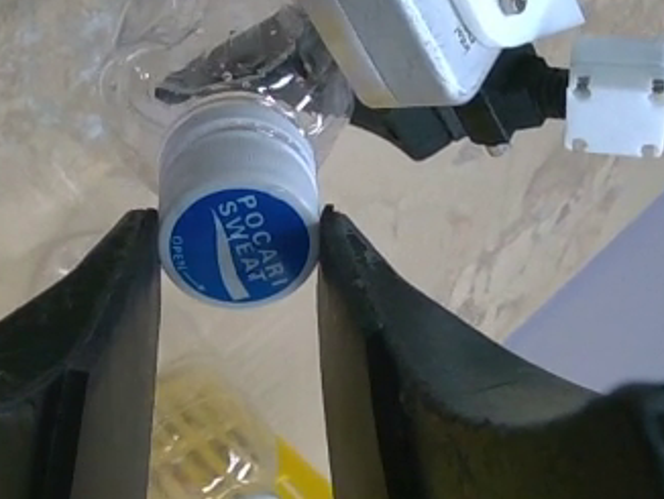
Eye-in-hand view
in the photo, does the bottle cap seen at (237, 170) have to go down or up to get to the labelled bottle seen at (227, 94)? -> Up.
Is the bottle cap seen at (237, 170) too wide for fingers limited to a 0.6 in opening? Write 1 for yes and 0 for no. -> 1
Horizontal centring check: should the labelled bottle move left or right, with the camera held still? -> Right.
